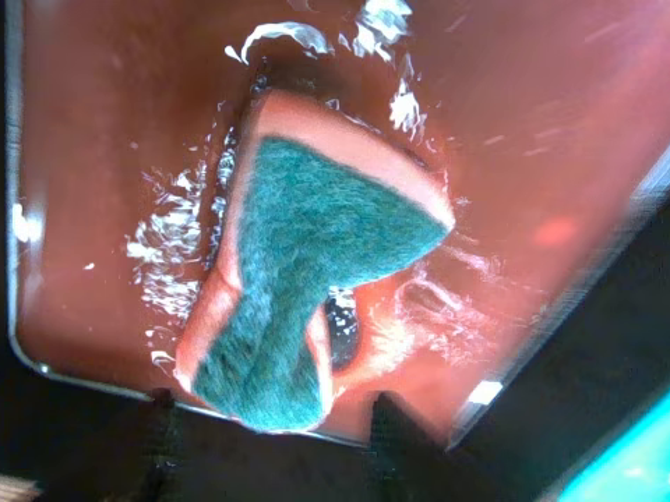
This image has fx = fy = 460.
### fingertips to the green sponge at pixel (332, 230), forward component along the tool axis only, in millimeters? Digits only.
22

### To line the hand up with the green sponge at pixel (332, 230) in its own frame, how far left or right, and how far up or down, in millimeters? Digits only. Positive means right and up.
(14, 32)

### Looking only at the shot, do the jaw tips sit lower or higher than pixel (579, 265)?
lower

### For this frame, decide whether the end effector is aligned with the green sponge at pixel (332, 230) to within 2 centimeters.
nope

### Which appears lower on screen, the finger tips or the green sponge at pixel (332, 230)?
the finger tips

